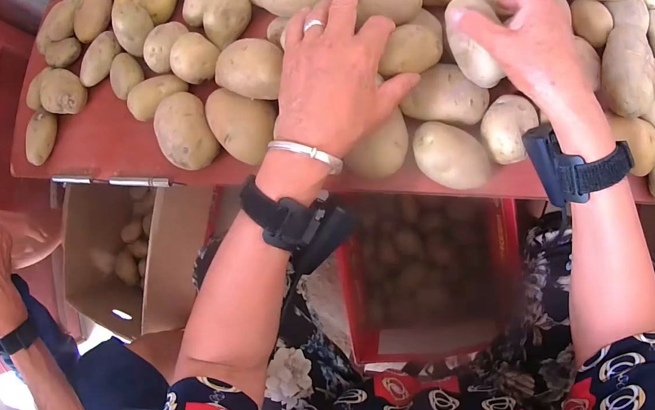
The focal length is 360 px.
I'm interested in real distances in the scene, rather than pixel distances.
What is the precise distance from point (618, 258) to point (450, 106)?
7.44 inches

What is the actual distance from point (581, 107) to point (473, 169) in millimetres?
117

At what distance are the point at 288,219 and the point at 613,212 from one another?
9.08 inches

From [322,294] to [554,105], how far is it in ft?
2.167

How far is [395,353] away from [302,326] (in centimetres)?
23.6

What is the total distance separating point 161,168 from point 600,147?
0.424 meters

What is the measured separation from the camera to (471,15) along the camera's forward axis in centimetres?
21.8

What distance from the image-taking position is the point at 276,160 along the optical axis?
0.816 feet

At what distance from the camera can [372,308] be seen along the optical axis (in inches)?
25.73

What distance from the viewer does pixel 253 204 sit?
254mm

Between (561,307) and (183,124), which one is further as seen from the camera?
(183,124)

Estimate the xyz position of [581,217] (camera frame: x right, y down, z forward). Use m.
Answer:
(0.186, 0.011, 0.214)

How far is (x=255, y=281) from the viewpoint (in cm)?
25.3

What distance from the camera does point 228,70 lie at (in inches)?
11.34

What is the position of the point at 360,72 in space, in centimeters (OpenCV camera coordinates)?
(2.1, -8.9, 22.9)

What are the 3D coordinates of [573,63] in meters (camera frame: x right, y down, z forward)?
(0.159, -0.093, 0.179)

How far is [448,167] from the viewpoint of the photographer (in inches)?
11.51

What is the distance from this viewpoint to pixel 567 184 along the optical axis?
8.33 inches

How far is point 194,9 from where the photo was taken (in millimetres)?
342
